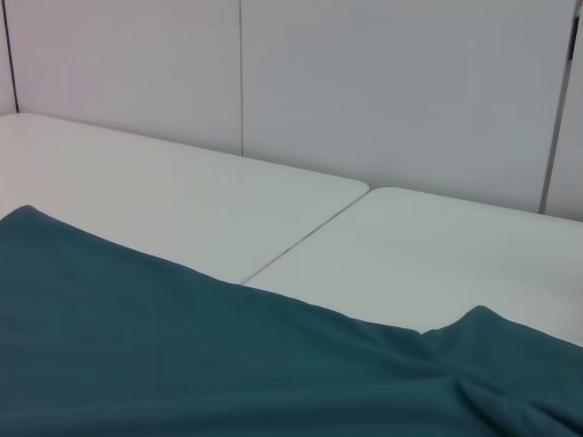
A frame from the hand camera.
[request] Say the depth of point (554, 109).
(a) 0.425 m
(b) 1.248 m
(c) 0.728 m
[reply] (c) 0.728 m
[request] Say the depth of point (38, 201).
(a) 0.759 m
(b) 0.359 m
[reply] (a) 0.759 m
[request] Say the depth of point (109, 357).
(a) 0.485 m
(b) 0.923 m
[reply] (a) 0.485 m
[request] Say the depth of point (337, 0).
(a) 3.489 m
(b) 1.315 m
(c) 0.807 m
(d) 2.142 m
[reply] (c) 0.807 m
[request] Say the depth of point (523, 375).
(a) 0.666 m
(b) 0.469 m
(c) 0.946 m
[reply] (b) 0.469 m
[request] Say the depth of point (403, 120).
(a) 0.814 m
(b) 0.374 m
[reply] (a) 0.814 m
